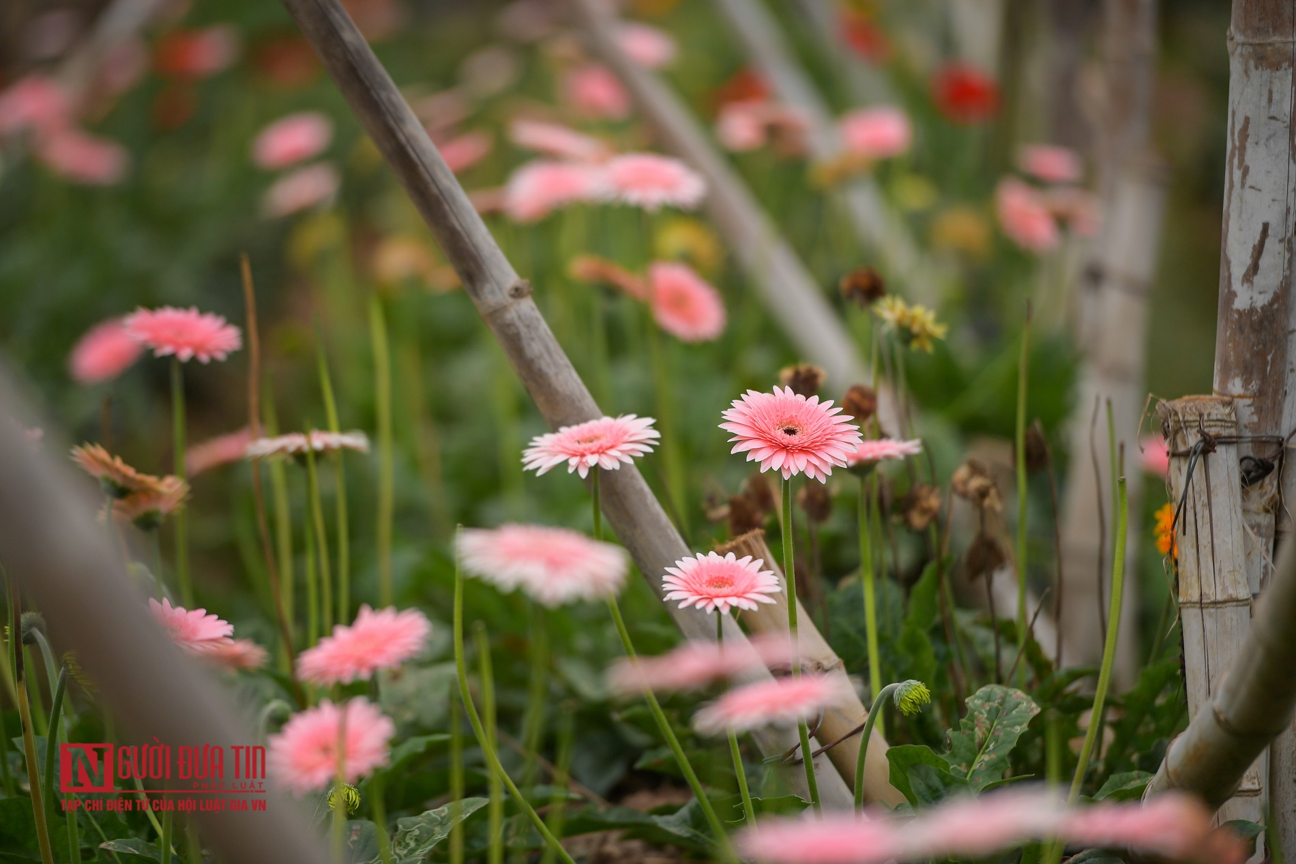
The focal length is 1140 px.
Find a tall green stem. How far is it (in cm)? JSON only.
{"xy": [793, 636], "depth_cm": 70.2}
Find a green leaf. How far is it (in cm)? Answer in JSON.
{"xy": [989, 734], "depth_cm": 78.6}
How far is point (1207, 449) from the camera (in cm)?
69.9
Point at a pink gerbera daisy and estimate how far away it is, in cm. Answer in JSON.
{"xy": [698, 665], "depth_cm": 60.0}
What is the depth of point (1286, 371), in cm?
71.9
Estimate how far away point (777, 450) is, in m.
0.68
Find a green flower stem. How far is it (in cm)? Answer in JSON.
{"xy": [1023, 491], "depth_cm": 87.2}
